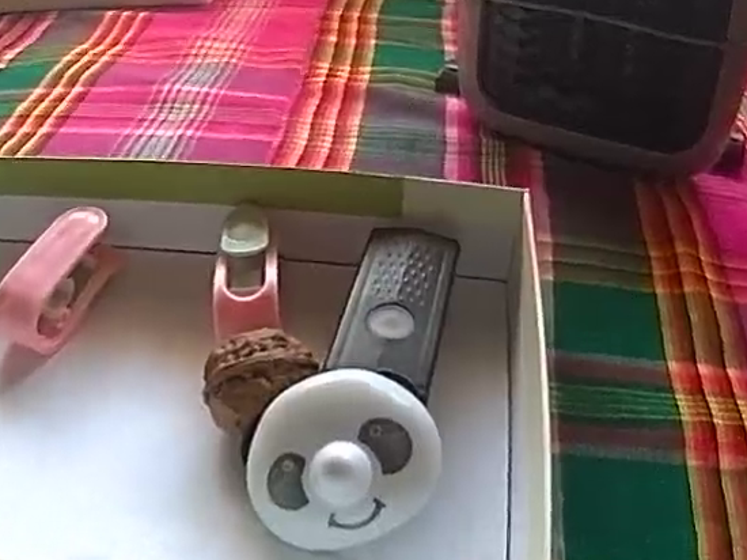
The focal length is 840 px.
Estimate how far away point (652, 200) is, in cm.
29.3
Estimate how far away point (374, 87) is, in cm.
36.1
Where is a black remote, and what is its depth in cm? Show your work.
Location: (408, 268)
Opposite edges: (351, 290), (442, 321)
Size in the image = √((442 − 351)² + (321 − 290)²) = 96 px
Physical size ≈ 2.6 cm
Depth = focal length × physical size ÷ size in the image = 840 × 2.6 ÷ 96 = 22.8 cm
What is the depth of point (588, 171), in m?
0.308
